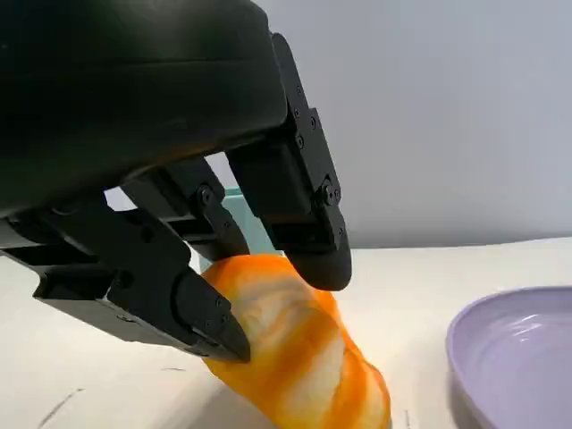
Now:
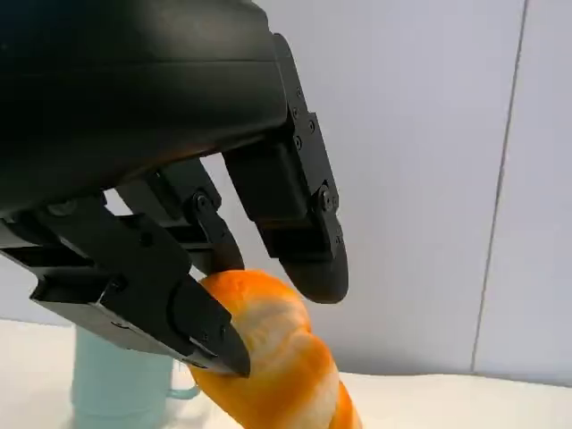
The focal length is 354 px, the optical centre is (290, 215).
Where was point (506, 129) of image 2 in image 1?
out of view
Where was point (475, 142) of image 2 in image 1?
out of view
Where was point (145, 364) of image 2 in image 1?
[256, 239]
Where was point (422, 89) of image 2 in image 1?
out of view
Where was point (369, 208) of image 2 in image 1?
[448, 77]
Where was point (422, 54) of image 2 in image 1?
out of view
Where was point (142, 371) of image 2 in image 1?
[255, 245]
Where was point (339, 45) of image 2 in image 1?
out of view
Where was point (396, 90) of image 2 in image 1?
out of view
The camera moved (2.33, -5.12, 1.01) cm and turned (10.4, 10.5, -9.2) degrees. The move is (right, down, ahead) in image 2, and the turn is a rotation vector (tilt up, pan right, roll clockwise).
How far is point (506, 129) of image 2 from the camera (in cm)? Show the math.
Match in image 1: out of view, so can't triangulate
Depth ≈ 44.2 cm
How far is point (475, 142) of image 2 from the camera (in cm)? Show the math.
Match in image 1: out of view, so can't triangulate
Depth ≈ 44.4 cm
